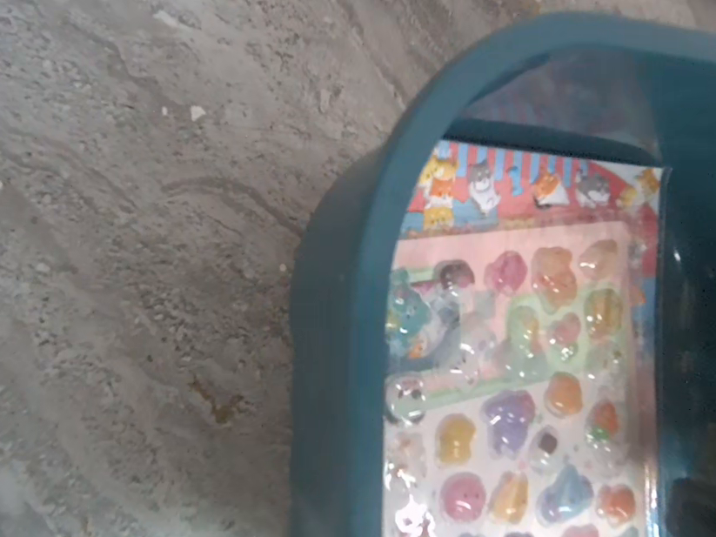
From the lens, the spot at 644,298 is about 17.2 centimetres away.
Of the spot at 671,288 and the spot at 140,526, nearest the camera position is the spot at 140,526.
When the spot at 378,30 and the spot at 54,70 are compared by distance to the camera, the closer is the spot at 54,70.
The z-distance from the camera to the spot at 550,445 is 15.6 centimetres.
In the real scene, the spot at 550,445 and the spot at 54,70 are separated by 14.8 centimetres, point to point.
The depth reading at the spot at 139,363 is 13.6 centimetres.
